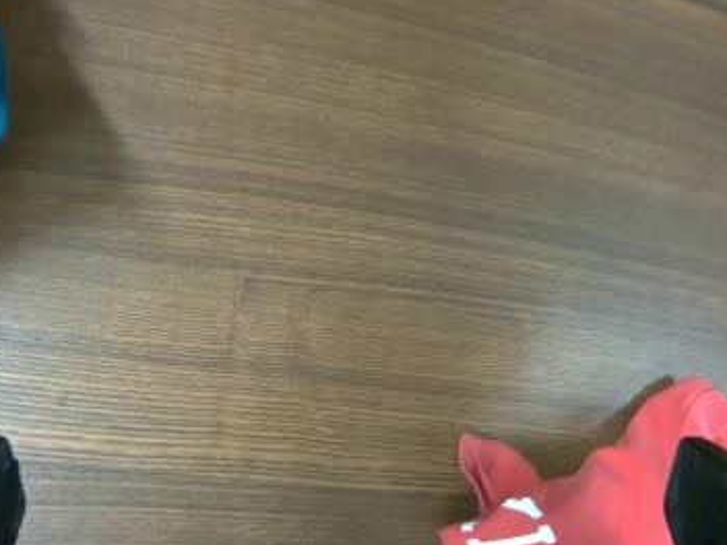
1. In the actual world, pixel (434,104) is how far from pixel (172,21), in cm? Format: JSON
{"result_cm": 16.8}
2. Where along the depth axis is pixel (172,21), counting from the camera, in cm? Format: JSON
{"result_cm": 38.3}
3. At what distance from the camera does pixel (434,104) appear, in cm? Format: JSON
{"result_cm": 42.7}
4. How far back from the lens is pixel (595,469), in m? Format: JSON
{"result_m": 0.374}
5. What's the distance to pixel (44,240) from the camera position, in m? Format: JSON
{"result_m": 0.334}
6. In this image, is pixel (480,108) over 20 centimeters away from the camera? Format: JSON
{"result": true}
